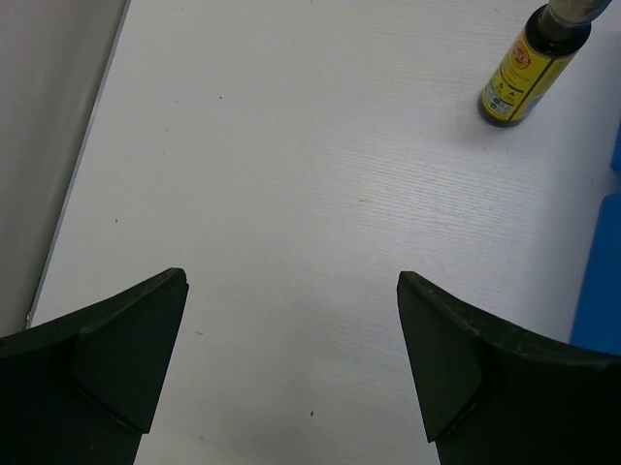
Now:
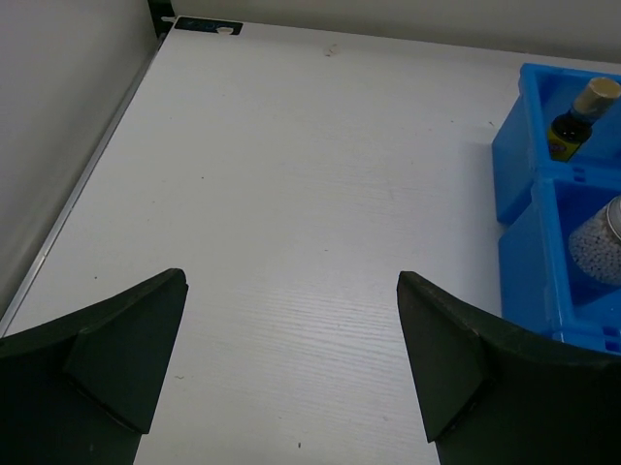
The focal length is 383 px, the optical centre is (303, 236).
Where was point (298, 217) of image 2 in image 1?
[331, 154]
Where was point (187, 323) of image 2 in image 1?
[206, 277]
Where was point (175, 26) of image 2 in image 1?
out of view
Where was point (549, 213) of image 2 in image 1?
out of view
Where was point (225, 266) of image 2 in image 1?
[245, 215]
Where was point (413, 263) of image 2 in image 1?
[471, 224]
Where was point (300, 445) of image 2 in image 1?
[313, 413]
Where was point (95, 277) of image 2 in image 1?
[116, 221]
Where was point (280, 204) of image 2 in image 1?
[311, 136]
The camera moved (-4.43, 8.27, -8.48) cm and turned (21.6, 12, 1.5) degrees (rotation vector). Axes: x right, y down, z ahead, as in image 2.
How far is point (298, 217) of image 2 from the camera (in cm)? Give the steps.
In image 1: (331, 154)
Lens distortion: small
Corrected for the turn = (331, 154) rotated by (-21.6, -12, -1.5) degrees = (249, 301)
Shift in y = 301 - 217 = 84 px
Pixels from centre = 301 - 236 = 65 px
Depth = (focal length * move down - pixels from centre * move ahead) / shift = (383 * 8.27 - 65 * (-8.48)) / 84 = (3167.41 - (-551.2)) / 84 = 3718.61 / 84 = 44.3 cm
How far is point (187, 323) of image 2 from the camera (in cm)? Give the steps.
In image 1: (206, 277)
Lens distortion: small
Corrected for the turn = (206, 277) rotated by (-21.6, -12, -1.5) degrees = (97, 454)
Shift in y = 454 - 323 = 131 px
Pixels from centre = 454 - 236 = 218 px
Depth = (focal length * move down - pixels from centre * move ahead) / shift = (383 * 8.27 - 218 * (-8.48)) / 131 = (3167.41 - (-1848.64)) / 131 = 5016.05 / 131 = 38.3 cm
